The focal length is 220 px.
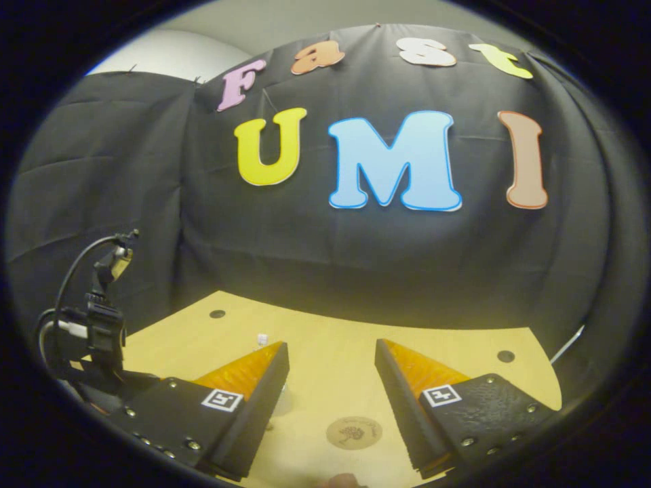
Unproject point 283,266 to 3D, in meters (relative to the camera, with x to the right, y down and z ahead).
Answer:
(-0.139, 0.084, 0.698)

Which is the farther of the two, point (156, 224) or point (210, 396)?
point (156, 224)

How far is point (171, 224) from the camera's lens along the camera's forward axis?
0.823 m

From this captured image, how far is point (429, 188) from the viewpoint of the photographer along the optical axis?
46.7cm

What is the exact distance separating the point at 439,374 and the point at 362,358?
414mm

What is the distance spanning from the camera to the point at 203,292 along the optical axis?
91.7 centimetres

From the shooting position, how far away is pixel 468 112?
14.75 inches

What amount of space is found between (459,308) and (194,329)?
0.751 m

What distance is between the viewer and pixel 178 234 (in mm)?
866

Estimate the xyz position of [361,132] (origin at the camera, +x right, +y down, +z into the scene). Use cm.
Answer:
(9.7, -35.0, 52.3)

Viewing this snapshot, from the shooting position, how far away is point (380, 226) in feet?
1.790

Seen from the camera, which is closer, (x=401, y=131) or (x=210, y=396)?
(x=210, y=396)

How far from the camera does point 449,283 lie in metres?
0.491

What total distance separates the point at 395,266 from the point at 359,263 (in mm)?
100

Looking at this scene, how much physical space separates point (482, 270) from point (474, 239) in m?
0.097

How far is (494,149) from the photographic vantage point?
1.203 ft

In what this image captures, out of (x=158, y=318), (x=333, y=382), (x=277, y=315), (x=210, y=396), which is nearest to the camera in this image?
(x=210, y=396)
